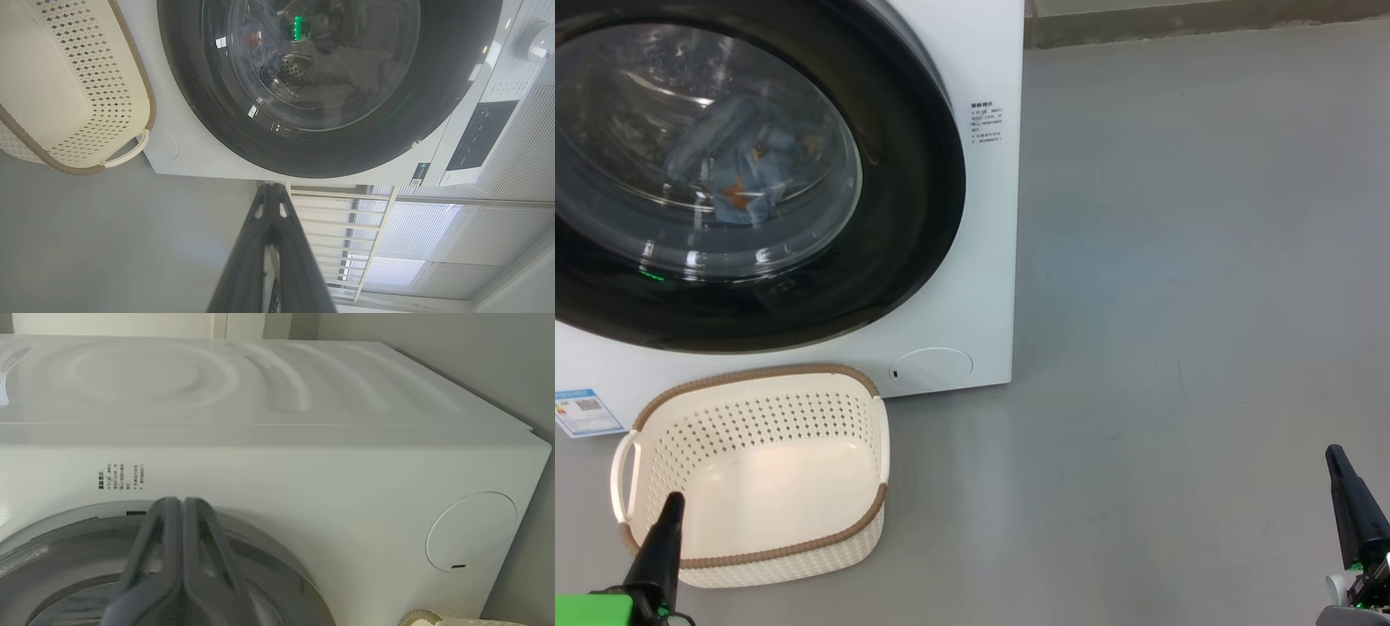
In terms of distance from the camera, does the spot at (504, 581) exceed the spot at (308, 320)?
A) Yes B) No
B)
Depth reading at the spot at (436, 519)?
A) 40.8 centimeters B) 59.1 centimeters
B)
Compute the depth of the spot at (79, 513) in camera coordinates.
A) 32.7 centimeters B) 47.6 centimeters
B)
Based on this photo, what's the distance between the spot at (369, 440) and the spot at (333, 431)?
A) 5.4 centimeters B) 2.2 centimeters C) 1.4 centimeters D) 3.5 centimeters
D)
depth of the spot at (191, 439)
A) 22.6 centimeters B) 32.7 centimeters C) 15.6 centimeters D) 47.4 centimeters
D)
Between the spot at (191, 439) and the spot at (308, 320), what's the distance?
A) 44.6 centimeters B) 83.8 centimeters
B)
